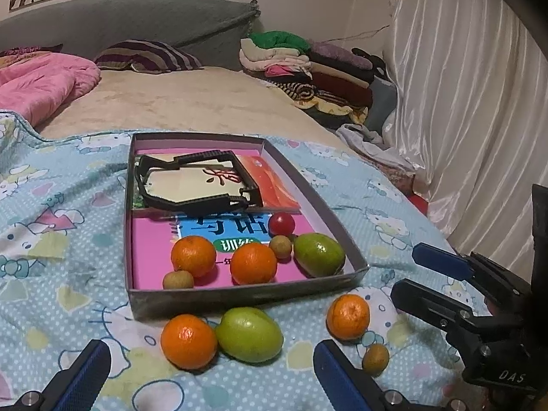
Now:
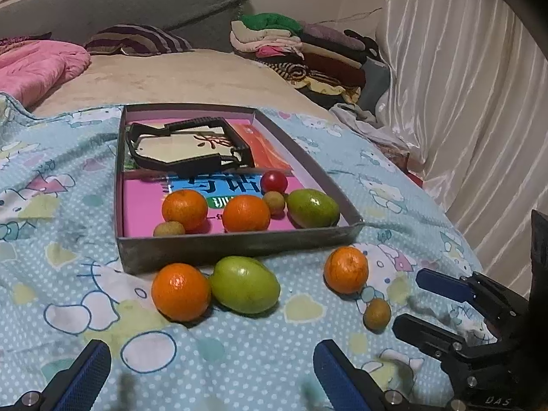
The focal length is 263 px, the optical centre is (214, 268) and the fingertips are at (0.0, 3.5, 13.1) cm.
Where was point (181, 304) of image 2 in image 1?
[188, 355]
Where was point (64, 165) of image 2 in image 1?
[73, 199]
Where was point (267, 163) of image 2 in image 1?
[275, 202]
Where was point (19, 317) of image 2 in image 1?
[33, 361]
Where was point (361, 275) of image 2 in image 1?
[362, 323]
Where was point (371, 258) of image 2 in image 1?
[373, 302]
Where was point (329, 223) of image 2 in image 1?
[334, 269]
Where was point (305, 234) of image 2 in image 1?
[310, 283]
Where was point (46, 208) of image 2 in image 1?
[56, 247]
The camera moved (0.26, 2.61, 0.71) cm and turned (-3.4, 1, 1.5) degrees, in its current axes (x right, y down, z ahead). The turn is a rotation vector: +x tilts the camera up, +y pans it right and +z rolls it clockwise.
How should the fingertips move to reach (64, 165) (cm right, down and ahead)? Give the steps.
In image 1: (73, 199)
Lens distortion: too large to triangulate
Estimated depth: about 24.6 cm
Right of the camera: about -16.9 cm
Down from the camera: about -11.6 cm
Offset = (right, down, depth) - fingertips = (-16.9, -11.6, 24.6) - (0.0, 3.5, 13.1) = (-16.9, -15.1, 11.5) cm
If I closed now, would that point be between the fingertips? no
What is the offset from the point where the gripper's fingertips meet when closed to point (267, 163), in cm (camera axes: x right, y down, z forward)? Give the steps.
In image 1: (275, 202)
Lens distortion: too large to triangulate
Estimated depth: about 30.4 cm
Right of the camera: about 6.6 cm
Down from the camera: about -13.0 cm
Offset = (right, down, depth) - fingertips = (6.6, -13.0, 30.4) - (0.0, 3.5, 13.1) = (6.6, -16.5, 17.3) cm
If I closed now, would that point be between the fingertips? no
